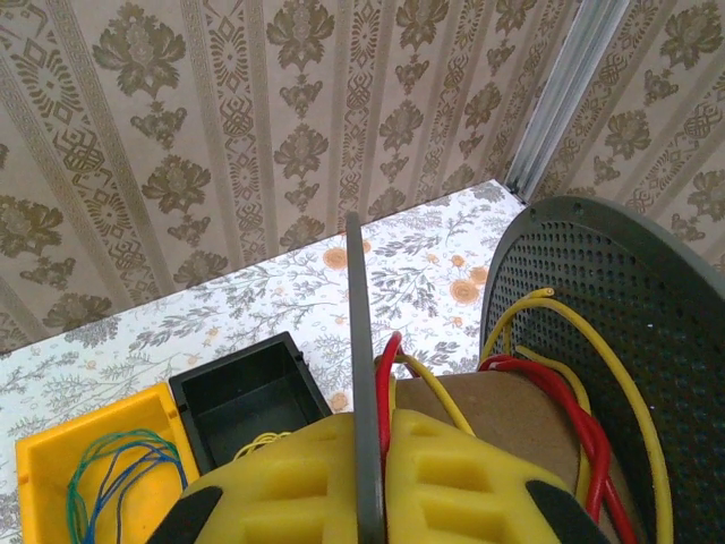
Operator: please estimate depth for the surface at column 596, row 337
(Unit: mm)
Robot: The camera is 115 millimetres from the surface at column 596, row 337.
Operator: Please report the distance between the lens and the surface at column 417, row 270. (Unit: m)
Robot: It's about 0.625 metres away.
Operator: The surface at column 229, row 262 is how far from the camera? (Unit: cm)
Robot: Roughly 57.4 centimetres from the viewpoint.
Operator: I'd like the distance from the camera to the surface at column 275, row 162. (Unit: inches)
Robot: Approximately 19.7 inches.
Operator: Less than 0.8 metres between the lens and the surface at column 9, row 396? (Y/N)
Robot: Y
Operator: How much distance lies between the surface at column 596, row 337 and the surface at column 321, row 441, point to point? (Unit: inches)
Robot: About 3.1 inches, straight-line.
